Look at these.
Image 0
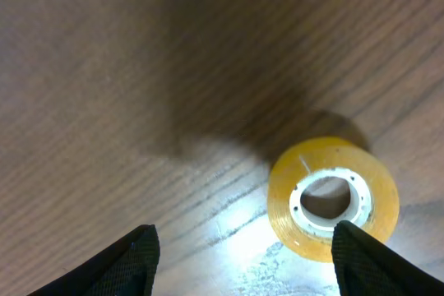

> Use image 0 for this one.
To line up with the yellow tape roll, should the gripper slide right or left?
Right
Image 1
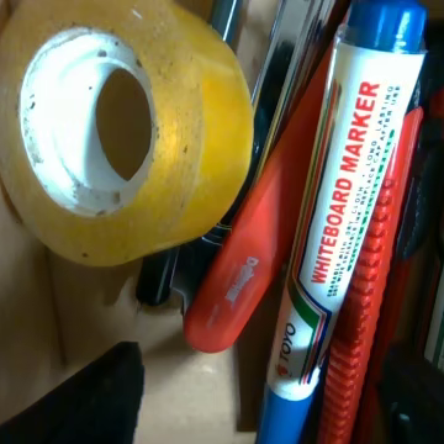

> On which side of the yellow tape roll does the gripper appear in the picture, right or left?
Right
